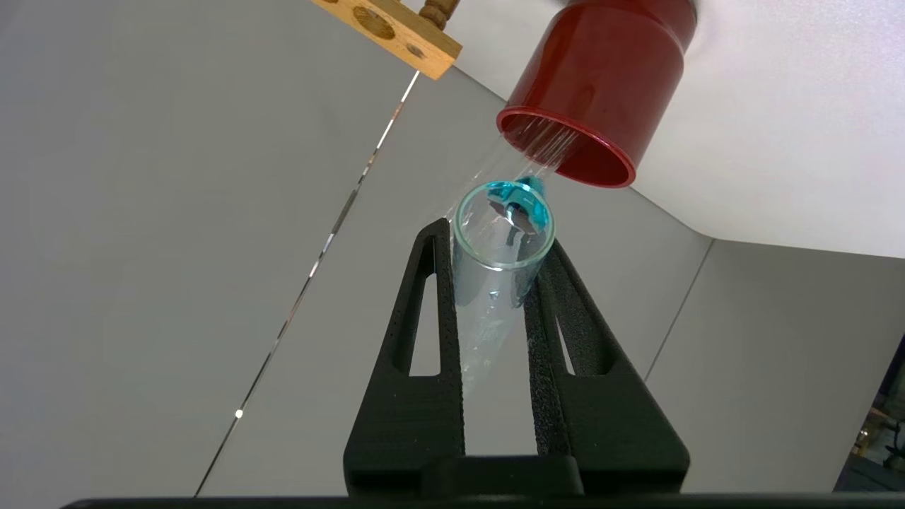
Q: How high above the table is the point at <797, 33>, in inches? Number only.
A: 0.0
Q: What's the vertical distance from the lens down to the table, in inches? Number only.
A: 7.0
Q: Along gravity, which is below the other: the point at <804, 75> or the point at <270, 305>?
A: point at <804, 75>
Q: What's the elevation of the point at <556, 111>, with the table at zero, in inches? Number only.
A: 3.4
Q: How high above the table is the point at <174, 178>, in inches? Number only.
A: 8.5
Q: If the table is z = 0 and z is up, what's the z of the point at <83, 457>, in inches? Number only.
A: 18.5
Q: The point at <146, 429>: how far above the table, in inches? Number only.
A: 16.9
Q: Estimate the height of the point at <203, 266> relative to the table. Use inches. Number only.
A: 10.8
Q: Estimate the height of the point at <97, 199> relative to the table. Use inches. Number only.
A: 10.2
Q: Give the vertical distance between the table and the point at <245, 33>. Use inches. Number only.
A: 3.1
